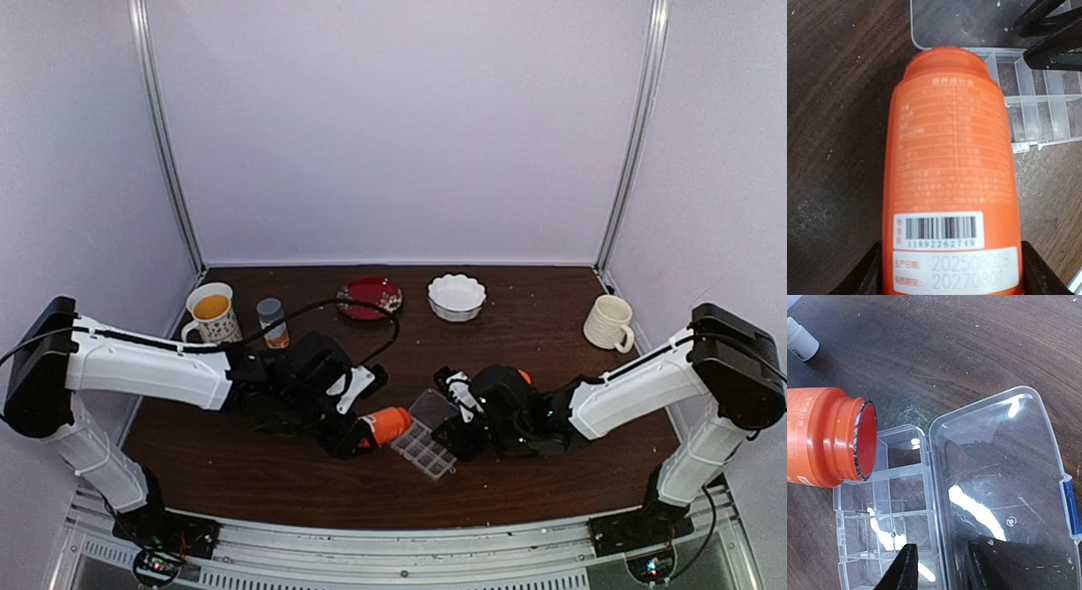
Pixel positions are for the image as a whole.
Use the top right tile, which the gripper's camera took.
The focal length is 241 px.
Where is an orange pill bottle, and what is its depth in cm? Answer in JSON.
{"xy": [953, 188], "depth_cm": 6.8}
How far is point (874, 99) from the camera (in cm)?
14.9
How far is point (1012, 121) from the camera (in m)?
0.162
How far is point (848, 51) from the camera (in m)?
0.149
